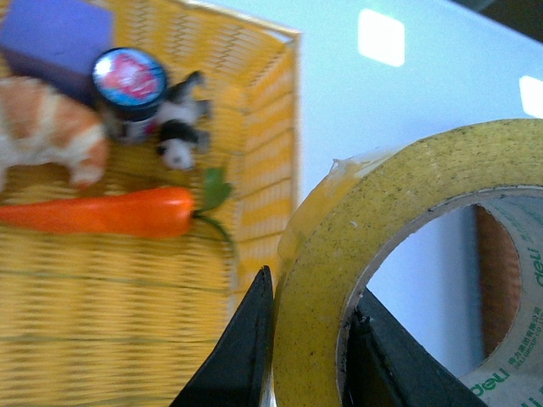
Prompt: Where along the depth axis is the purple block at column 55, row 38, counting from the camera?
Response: Around 8.8 inches.

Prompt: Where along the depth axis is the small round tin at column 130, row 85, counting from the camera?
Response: Around 8.7 inches.

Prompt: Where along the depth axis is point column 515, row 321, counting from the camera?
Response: Around 4.8 inches.

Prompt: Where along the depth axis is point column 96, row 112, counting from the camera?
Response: Around 9.7 inches.

